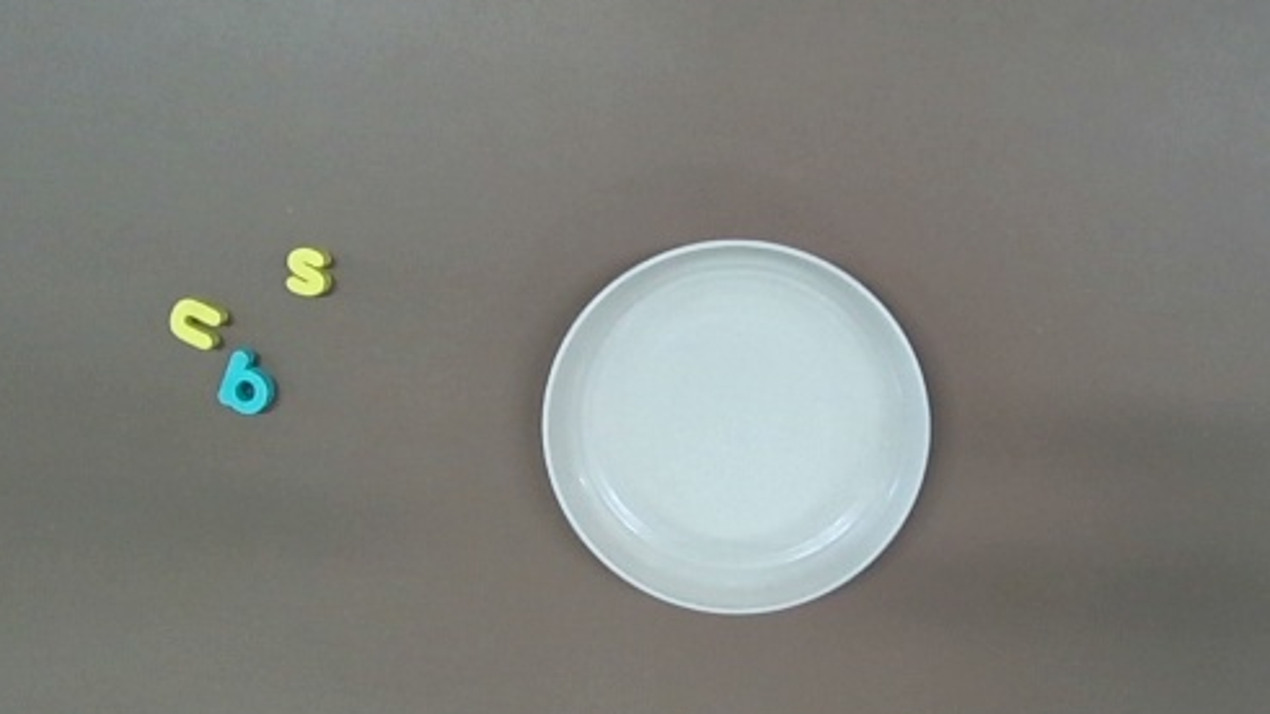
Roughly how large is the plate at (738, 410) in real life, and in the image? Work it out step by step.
Physical size: about 19.9 cm
Opposite edges: (544, 426), (929, 426)
Size in the image = 929 - 544 = 385 px
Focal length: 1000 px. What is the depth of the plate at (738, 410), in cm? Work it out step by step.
Depth = focal length * physical size / size in the image = 1000 * 19.9 / 385 = 51.7 cm
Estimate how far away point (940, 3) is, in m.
0.483
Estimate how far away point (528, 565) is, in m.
0.561
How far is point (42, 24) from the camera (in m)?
0.492
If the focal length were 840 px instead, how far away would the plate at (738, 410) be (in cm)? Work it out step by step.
Depth = focal length * physical size / size in the image = 840 * 19.9 / 385 = 43.4 cm
